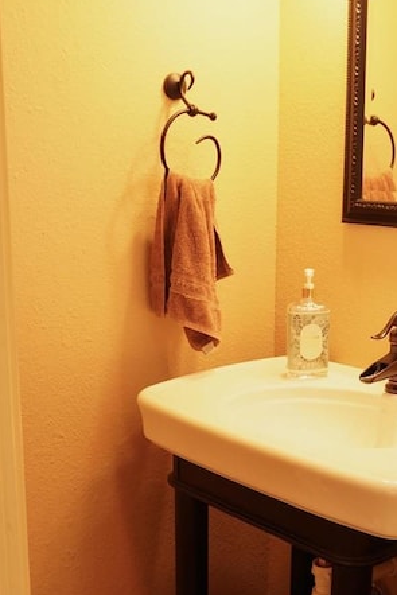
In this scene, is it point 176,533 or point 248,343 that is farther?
point 248,343

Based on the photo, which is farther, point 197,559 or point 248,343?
point 248,343

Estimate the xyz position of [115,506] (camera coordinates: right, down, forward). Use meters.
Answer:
(-0.19, 0.49, 2.02)

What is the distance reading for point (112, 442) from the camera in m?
2.00

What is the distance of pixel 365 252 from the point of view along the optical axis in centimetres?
201

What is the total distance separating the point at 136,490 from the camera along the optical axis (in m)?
2.06

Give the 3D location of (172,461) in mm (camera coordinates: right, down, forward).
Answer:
(-58, 376, 1997)

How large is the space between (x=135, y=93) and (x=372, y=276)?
660 mm

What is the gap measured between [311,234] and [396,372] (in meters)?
0.49

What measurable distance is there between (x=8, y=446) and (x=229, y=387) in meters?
1.28

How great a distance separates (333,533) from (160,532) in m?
0.72

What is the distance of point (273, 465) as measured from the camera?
1.50 m

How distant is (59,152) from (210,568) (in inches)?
43.4

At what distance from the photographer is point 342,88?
6.66 feet

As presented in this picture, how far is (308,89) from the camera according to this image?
211 cm

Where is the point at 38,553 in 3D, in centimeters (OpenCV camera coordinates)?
(-35, 56, 191)

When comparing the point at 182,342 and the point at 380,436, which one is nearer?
the point at 380,436

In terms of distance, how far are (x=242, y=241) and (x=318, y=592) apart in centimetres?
86

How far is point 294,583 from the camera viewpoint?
2192mm

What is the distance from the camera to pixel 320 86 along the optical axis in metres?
2.08

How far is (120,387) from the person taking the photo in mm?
2009
